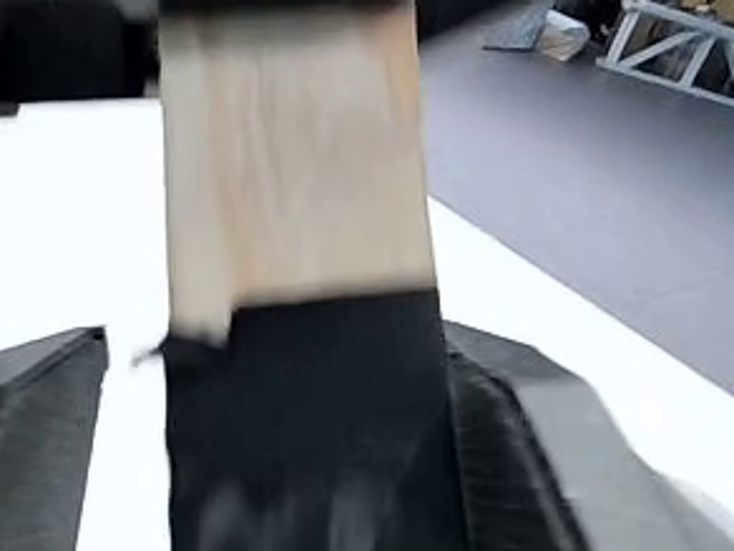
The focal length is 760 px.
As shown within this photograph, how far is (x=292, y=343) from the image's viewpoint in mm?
79

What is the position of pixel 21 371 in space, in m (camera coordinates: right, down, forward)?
(-0.037, 0.010, 0.077)

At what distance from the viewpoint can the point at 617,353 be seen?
433 millimetres

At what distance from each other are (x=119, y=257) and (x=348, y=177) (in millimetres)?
285

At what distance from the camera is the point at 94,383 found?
0.301 ft

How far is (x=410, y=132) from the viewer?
8.4cm

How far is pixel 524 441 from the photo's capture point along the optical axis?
0.242 feet

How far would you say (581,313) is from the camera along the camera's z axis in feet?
1.524

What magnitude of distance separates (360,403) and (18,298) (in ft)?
0.827

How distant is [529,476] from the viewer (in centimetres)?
7.0

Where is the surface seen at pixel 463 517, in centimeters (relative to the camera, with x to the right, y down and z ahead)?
(1.0, 2.5, 8.1)

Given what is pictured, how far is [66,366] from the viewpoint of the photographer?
3.30 inches

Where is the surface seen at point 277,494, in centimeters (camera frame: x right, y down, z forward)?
(-0.9, 2.3, 7.8)

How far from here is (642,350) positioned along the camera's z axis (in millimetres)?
446
